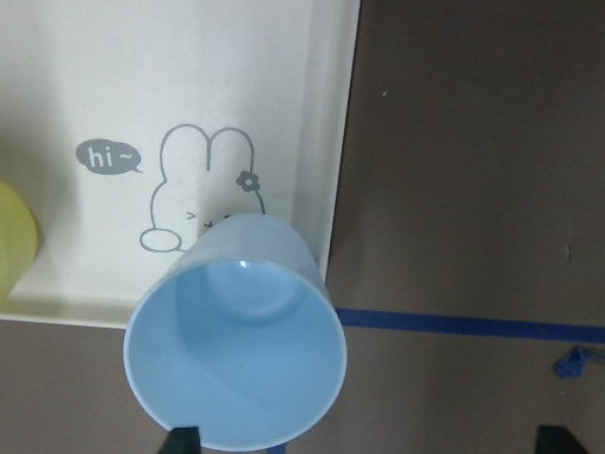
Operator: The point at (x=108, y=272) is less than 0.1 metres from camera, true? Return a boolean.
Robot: False
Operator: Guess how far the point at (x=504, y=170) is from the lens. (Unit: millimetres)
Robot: The camera is 256 millimetres from the point at (x=504, y=170).
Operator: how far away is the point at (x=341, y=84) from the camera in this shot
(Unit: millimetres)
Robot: Estimated at 241 millimetres.
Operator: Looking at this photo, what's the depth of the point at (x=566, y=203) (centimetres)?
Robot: Depth: 26.1 centimetres.
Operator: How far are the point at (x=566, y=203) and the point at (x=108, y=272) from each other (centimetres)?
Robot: The distance is about 22.3 centimetres.
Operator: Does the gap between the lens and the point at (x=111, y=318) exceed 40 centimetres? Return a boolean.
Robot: False
